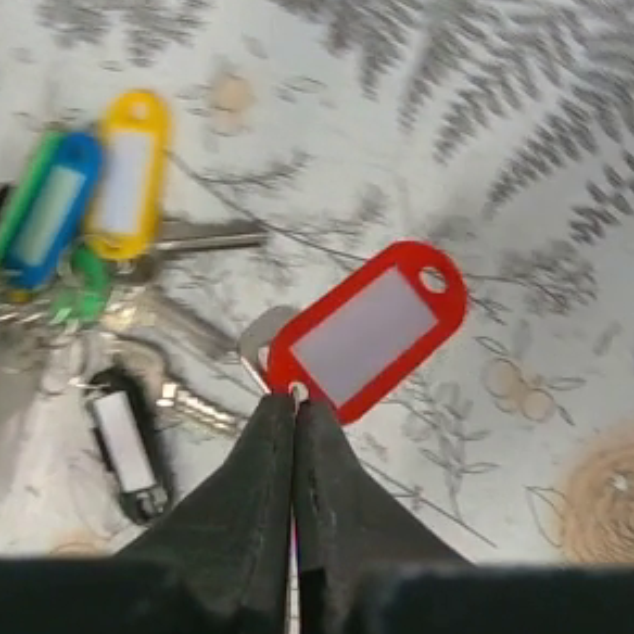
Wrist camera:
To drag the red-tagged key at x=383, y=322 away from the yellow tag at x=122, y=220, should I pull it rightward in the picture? yes
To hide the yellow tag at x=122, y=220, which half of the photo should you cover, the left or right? left
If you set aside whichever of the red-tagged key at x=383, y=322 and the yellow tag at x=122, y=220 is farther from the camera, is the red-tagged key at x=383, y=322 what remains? yes
